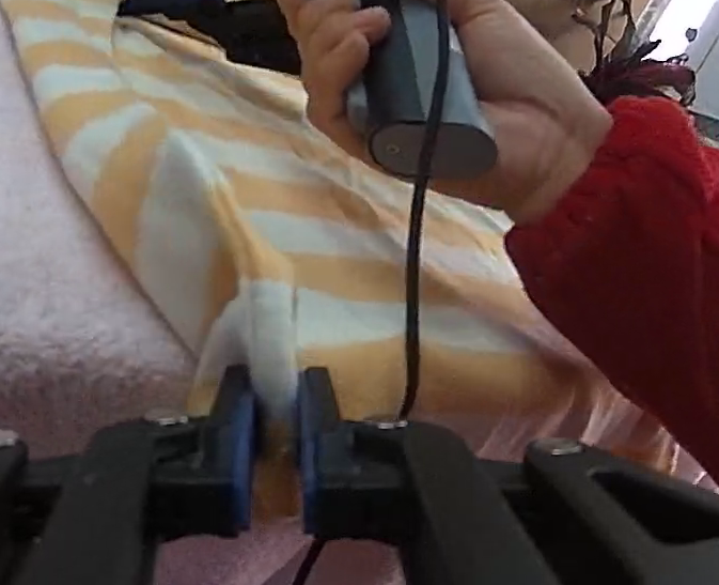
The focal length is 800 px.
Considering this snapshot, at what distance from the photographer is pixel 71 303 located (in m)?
0.18

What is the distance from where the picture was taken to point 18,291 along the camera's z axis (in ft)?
0.56

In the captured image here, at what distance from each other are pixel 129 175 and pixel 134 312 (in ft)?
0.14

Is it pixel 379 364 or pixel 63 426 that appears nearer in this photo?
pixel 63 426

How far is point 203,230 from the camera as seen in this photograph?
0.20 m

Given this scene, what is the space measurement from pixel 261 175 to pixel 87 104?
0.248 ft

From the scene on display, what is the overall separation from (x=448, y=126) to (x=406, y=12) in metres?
0.06

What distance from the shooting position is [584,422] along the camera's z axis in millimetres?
325

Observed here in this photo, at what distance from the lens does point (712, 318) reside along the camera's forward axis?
277 millimetres

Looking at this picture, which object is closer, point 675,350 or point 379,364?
point 379,364

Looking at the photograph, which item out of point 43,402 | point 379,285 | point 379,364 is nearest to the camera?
point 43,402

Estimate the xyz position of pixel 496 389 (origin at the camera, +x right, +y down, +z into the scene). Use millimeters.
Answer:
(48, 34, 274)

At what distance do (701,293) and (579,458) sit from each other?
0.21 meters

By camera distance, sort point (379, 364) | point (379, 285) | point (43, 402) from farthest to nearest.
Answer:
point (379, 285), point (379, 364), point (43, 402)

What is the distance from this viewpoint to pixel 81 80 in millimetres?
260

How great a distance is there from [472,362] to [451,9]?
0.14 m

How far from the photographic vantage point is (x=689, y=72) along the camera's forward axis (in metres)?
0.76

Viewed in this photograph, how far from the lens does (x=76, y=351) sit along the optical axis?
16.9 centimetres

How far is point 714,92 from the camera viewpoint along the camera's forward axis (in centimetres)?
116.0

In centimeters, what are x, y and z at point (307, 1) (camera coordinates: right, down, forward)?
(-2.1, -12.0, 31.5)

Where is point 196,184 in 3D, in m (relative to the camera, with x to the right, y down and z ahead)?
(-0.042, -0.027, 0.200)

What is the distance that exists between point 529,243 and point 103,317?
0.17 m
